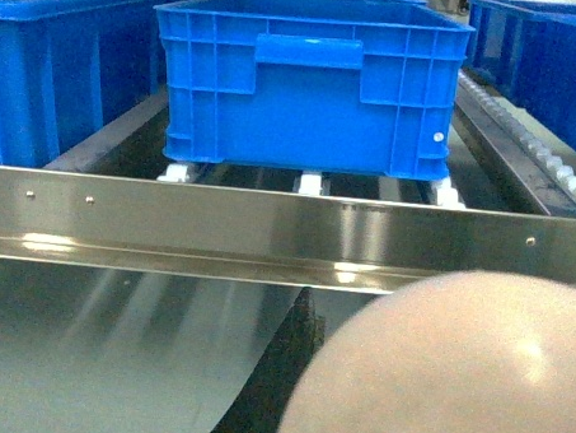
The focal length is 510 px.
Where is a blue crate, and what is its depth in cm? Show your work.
Position in the image: (310, 79)
Edges: (168, 68), (454, 90)
Span in pixels = √((454 − 168)² + (90 − 68)²) = 287 px
True span ≈ 29.4 cm
Distance from the camera = focal length × true span / span in pixels = 510 × 29.4 / 287 = 52.2 cm
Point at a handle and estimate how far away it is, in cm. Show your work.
Position in the image: (274, 47)
Edges: (255, 48), (362, 55)
Span in pixels = √((362 − 255)² + (55 − 48)²) = 107 px
True span ≈ 10.4 cm
Distance from the camera = focal length × true span / span in pixels = 510 × 10.4 / 107 = 49.6 cm
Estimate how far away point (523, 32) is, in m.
0.914
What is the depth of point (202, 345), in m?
0.794
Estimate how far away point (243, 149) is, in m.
0.559
